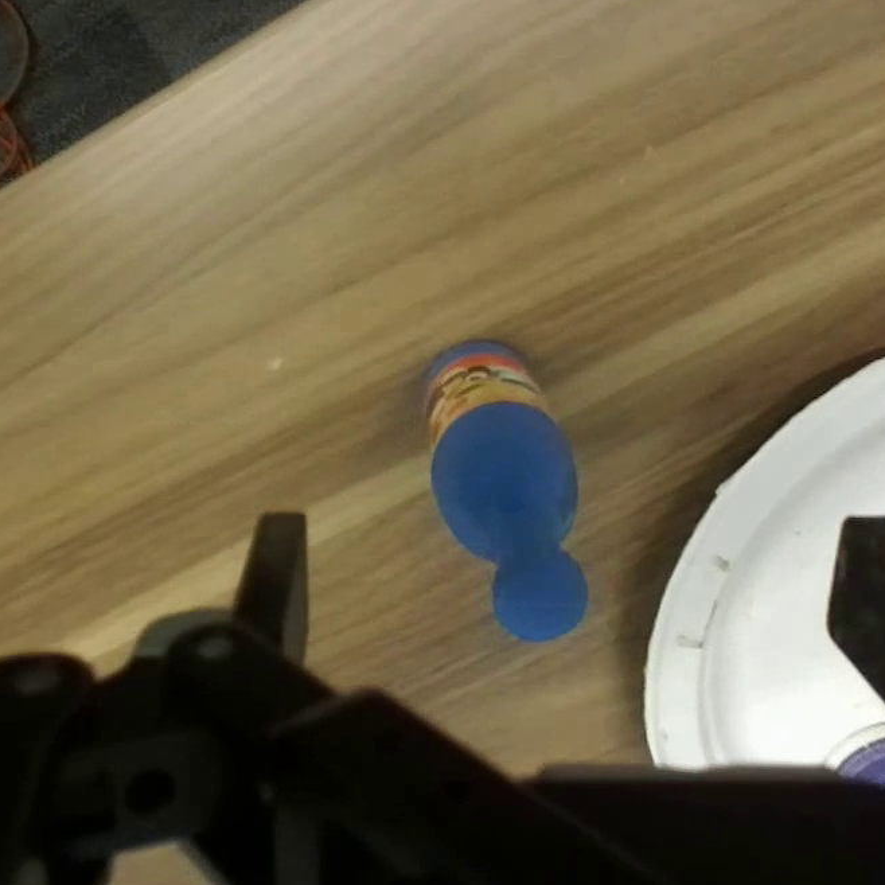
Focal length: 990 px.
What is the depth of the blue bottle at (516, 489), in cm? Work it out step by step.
True size ≈ 3.0 cm
Edges: (436, 503), (577, 479)
Apparent size = sqrt((577 - 436)^2 + (503 - 479)^2) = 143 px
Distance = focal length * true size / apparent size = 990 * 3.0 / 143 = 20.8 cm
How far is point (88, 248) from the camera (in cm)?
26.2
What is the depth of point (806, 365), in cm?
27.6
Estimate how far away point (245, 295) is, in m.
0.267
